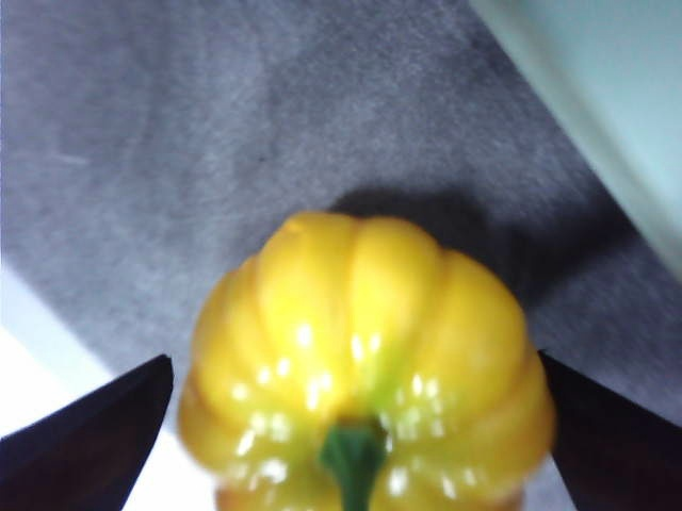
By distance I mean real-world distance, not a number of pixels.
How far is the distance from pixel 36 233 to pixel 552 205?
0.149m

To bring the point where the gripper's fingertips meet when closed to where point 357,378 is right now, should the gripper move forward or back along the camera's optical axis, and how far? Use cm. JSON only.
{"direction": "back", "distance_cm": 3.9}

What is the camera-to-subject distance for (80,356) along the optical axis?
156 millimetres

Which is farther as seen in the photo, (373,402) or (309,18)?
(309,18)

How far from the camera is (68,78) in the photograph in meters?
0.133

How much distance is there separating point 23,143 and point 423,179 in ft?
0.378

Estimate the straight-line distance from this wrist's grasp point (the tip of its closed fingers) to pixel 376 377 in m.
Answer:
0.041

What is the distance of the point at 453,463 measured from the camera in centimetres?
8.4

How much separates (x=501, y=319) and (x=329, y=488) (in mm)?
43

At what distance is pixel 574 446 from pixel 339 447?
0.174 feet

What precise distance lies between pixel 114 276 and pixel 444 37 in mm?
116

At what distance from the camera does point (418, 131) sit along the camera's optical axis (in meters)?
0.125

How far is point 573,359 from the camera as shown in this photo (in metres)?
0.135

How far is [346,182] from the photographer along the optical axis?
0.429ft

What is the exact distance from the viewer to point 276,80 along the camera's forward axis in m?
0.126

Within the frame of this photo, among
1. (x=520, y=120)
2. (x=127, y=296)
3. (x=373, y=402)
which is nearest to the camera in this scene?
(x=373, y=402)

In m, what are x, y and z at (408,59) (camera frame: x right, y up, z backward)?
(0.015, 0.049, -0.121)

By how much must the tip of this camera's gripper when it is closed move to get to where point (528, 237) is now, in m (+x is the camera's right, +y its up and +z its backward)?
(0.047, 0.034, -0.005)

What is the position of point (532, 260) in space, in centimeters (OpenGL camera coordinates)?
(4.9, -0.2, -13.0)

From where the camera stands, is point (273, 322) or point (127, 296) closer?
point (273, 322)

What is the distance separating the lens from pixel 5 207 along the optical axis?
0.145 metres

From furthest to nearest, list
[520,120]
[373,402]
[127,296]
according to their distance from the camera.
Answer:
[127,296]
[520,120]
[373,402]

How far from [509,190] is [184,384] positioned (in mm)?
91

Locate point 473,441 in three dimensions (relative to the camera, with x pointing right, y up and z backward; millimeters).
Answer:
(22, -33, -84)

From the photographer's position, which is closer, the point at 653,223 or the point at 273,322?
the point at 273,322

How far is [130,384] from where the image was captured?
104mm

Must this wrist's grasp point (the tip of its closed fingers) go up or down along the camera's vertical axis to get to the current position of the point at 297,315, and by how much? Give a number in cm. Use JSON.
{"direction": "up", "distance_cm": 1.9}
